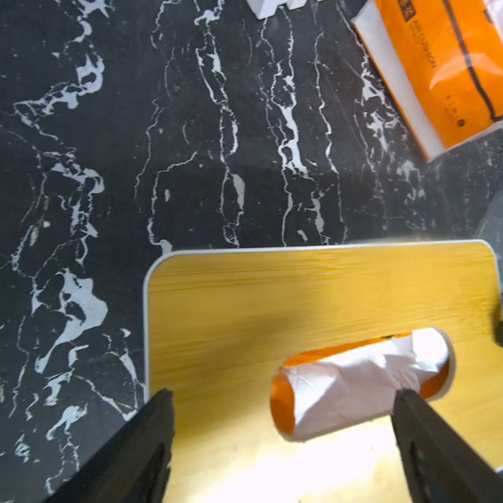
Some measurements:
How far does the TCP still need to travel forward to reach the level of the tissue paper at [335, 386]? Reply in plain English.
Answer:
32 mm ahead.
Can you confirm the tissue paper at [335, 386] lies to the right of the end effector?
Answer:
yes
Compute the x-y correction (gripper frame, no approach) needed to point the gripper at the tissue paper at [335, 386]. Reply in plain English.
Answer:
Go 23 mm right and 32 mm down.
